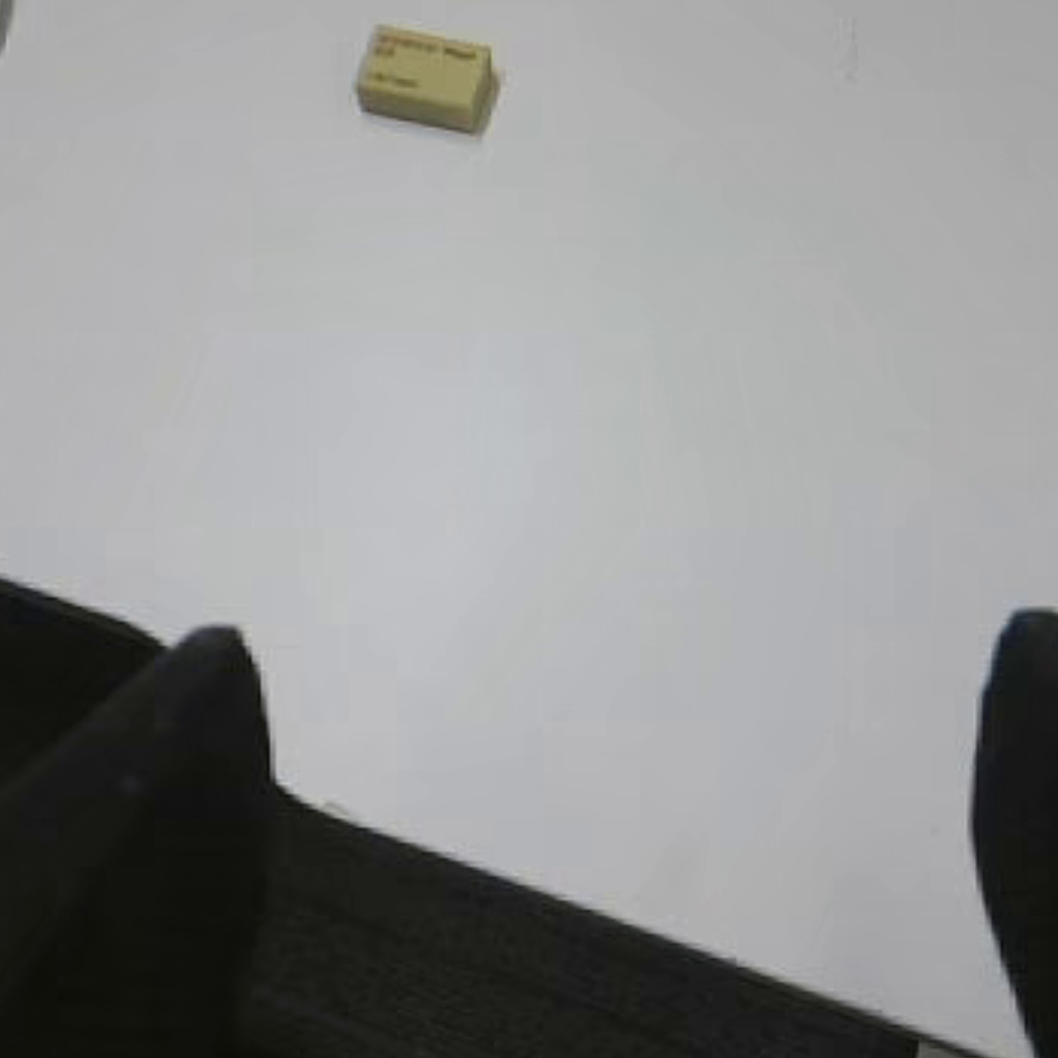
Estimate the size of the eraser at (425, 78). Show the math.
Real size ≈ 3.4 cm
Opposite edges: (363, 65), (493, 93)
Size in pixels = √((493 − 363)² + (93 − 65)²) = 133 px
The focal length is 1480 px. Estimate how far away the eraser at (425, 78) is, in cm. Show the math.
Distance = focal length × real size / size in pixels = 1480 × 3.4 / 133 = 37.8 cm
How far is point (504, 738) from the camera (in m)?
0.32
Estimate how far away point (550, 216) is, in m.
0.38
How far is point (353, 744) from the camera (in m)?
0.32
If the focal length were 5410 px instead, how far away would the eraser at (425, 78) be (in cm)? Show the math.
Distance = focal length × real size / size in pixels = 5410 × 3.4 / 133 = 138.3 cm
